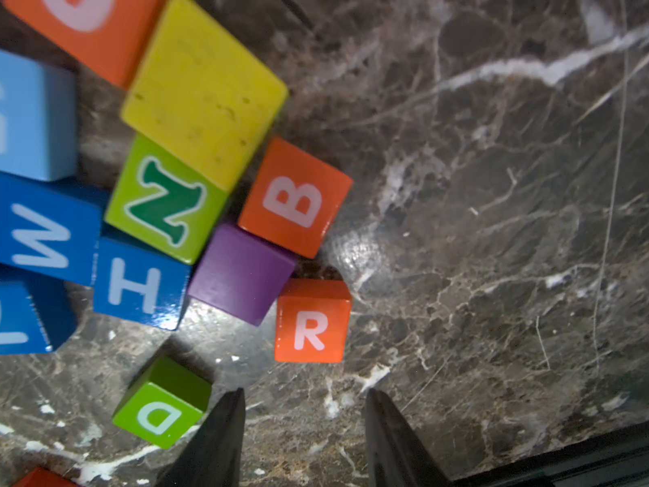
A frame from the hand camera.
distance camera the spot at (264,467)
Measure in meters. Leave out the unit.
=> 0.158
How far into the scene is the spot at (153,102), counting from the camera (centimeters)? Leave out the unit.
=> 6.4
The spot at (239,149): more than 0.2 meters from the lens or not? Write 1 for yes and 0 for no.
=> 0
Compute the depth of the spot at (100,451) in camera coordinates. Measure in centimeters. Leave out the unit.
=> 13.5
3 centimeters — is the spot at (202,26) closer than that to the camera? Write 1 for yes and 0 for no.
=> 0
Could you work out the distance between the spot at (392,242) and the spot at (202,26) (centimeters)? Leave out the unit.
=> 9.4
